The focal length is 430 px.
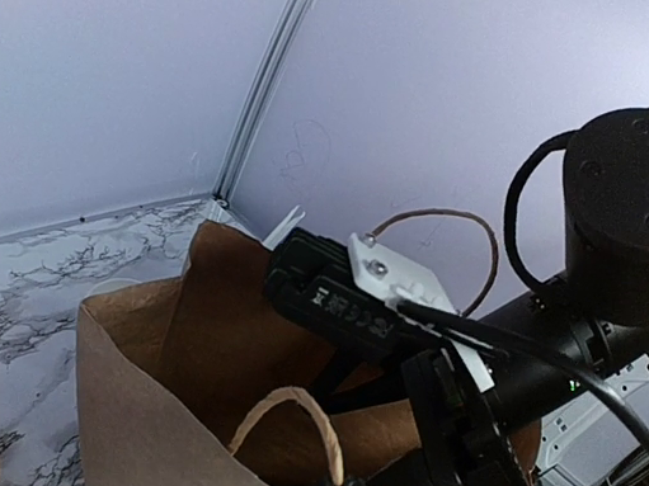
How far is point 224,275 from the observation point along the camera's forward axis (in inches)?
10.04

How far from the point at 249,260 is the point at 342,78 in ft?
1.94

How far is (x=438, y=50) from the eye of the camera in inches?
25.33

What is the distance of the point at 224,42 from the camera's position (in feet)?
2.35

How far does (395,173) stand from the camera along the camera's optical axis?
28.99 inches

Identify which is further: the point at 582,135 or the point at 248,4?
the point at 248,4

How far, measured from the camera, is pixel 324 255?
5.51 inches

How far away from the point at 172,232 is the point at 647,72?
825mm

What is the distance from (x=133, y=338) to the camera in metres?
0.22

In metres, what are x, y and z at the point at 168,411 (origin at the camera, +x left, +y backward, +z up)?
(0.063, -0.155, -0.067)

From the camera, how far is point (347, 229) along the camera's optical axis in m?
0.81

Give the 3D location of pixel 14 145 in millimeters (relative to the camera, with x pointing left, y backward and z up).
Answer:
(458, -513, 152)

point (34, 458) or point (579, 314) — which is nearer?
point (579, 314)

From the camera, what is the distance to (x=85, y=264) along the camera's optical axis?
1.951ft

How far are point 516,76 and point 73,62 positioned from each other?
0.66 meters

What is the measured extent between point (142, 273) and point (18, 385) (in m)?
0.28

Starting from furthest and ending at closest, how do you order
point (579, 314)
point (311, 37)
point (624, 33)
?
point (311, 37), point (624, 33), point (579, 314)

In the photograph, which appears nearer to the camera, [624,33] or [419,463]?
[419,463]

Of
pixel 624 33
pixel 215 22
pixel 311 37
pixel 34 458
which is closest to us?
pixel 34 458

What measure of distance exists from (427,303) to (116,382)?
143mm

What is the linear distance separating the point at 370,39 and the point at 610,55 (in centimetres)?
40.6

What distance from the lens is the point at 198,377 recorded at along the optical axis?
0.28m

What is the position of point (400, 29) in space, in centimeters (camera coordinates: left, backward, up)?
(-12.8, -67.1, 36.9)
